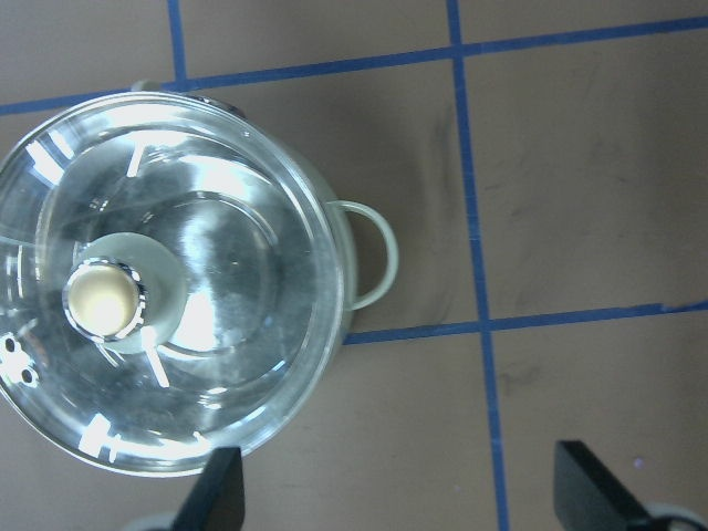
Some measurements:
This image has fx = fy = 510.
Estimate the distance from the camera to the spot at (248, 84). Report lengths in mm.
~448mm

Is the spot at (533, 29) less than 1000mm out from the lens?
yes

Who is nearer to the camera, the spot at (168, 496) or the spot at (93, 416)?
the spot at (93, 416)

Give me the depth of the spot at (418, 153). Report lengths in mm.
~446mm

